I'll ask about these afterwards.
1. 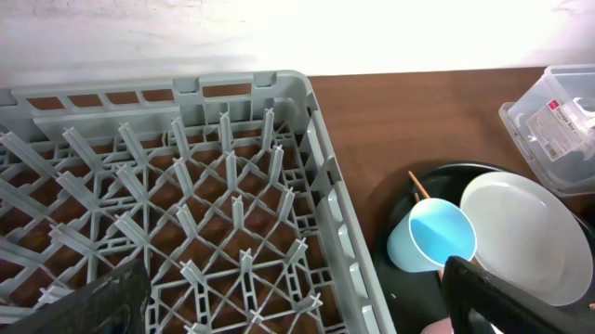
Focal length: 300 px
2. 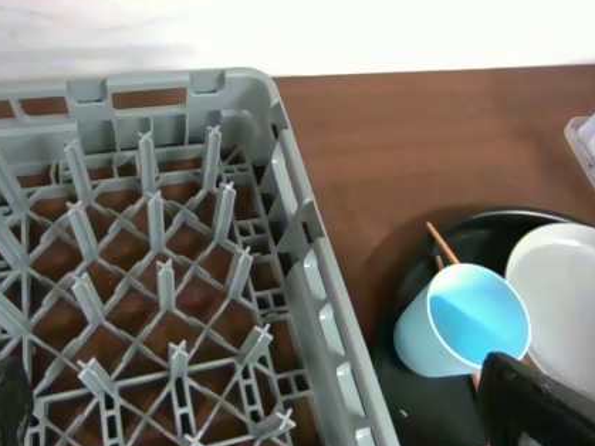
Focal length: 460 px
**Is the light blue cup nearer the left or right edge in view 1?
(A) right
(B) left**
(A)

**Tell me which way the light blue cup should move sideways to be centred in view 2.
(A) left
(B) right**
(A)

